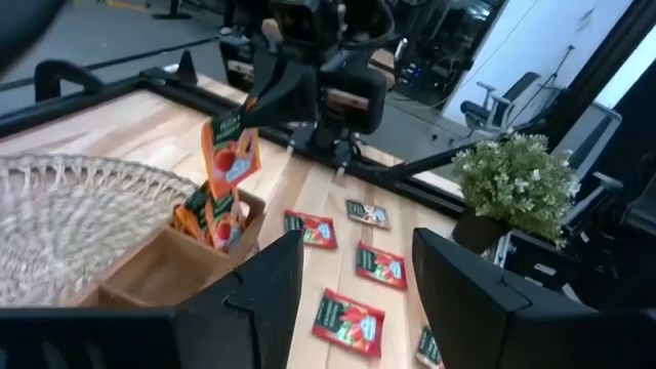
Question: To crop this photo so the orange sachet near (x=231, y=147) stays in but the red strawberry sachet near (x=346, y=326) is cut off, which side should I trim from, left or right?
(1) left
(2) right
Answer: 2

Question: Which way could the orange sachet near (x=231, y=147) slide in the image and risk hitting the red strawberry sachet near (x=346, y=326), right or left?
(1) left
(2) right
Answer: 2

